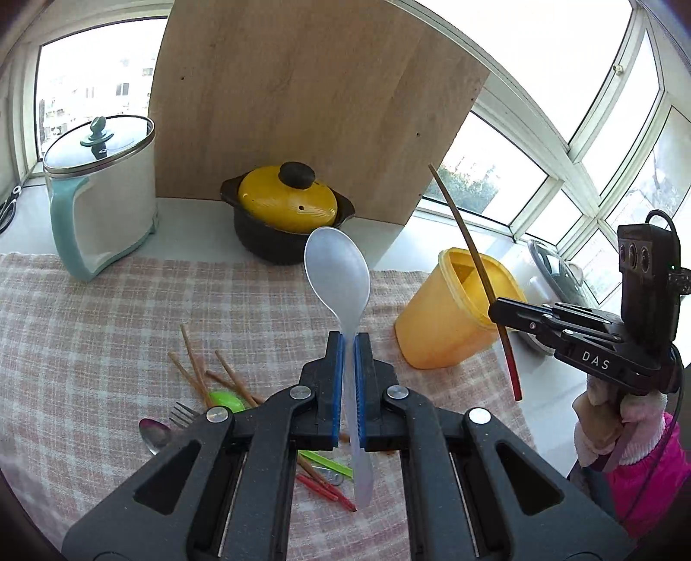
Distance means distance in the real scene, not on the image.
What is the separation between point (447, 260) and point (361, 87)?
0.984 ft

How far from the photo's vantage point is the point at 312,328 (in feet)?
1.072

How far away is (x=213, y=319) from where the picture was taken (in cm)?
27.8

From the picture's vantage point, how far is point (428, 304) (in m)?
0.305

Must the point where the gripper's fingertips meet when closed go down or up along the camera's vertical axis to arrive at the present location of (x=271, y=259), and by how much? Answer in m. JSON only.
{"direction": "up", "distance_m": 0.054}

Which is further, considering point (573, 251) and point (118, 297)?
point (573, 251)

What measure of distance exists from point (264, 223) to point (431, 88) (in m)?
0.371

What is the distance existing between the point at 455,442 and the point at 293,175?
0.334 meters

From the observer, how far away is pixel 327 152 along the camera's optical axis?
42.1cm

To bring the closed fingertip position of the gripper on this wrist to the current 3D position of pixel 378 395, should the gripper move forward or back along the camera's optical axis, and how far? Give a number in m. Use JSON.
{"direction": "back", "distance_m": 0.051}

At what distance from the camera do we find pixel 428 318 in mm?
305

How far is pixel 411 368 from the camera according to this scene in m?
0.342

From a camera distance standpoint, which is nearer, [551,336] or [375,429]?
[375,429]

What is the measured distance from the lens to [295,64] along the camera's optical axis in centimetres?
29.4

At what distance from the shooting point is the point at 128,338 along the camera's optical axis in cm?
21.2

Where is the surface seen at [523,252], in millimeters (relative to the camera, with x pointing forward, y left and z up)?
(515, -408, 47)

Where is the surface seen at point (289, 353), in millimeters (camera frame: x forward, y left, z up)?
(292, 65, -92)

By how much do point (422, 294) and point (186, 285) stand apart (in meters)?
0.296

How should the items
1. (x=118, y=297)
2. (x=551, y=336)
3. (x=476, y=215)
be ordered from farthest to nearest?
1. (x=476, y=215)
2. (x=118, y=297)
3. (x=551, y=336)

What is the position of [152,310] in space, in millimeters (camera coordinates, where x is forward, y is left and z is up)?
(248, 225, -43)

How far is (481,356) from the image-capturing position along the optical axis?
409 mm

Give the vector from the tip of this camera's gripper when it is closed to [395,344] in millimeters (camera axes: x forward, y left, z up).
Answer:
(231, -70, -65)

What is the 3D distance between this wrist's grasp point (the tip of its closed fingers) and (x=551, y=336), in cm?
13.5

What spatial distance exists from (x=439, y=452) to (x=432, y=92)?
1.665 ft

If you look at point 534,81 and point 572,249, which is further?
point 572,249

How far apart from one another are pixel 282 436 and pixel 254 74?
414 millimetres

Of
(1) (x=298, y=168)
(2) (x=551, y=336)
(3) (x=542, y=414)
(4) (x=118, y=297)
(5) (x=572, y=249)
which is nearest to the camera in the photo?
(2) (x=551, y=336)
